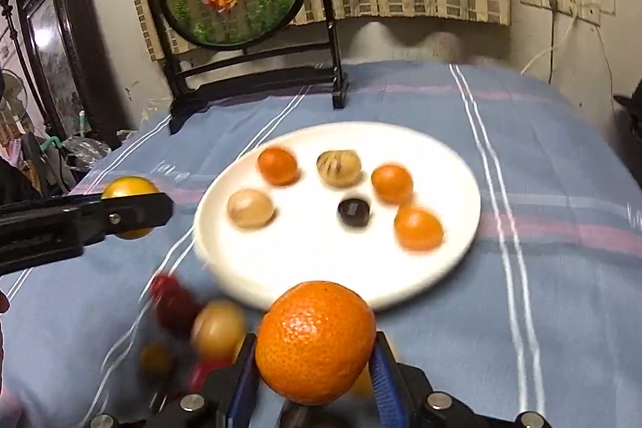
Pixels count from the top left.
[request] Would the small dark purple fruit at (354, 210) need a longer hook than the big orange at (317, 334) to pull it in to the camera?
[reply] Yes.
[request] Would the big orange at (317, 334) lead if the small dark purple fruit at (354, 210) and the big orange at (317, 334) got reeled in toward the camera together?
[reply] Yes.
